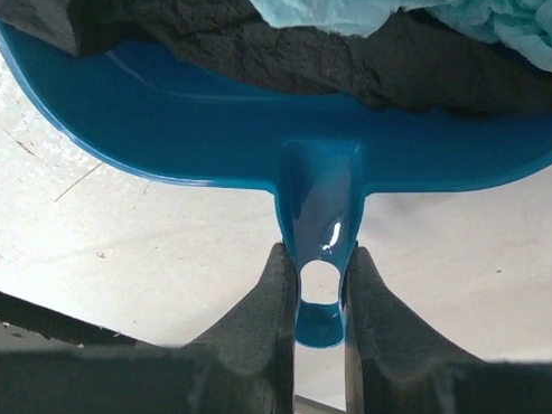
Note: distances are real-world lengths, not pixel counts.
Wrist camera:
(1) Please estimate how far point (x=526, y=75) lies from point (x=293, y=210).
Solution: 0.061 meters.
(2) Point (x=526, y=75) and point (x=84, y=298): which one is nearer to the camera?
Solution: Point (x=526, y=75).
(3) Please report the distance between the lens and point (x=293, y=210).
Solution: 0.120 meters.
